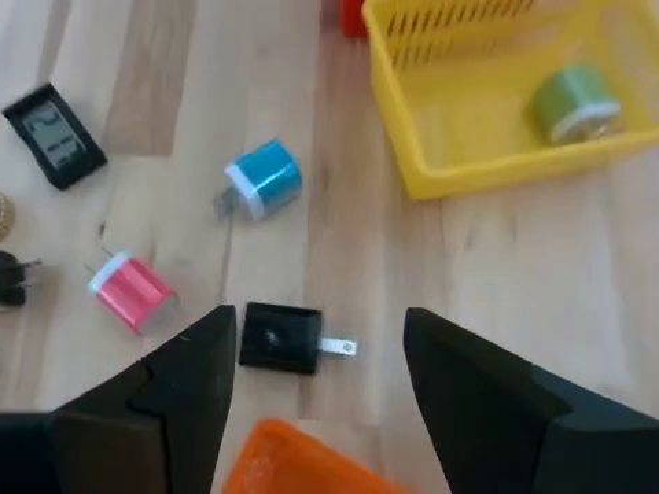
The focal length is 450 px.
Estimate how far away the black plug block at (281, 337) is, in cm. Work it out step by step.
True size: about 3.0 cm
Edge pixels: (277, 369), (286, 307)
Size in pixels = sqrt((286 - 277)^2 + (369 - 307)^2) = 63 px
Depth = focal length * true size / size in pixels = 450 * 3.0 / 63 = 21.4 cm
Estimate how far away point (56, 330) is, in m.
0.24
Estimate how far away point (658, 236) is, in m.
0.26
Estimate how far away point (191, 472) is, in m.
0.07
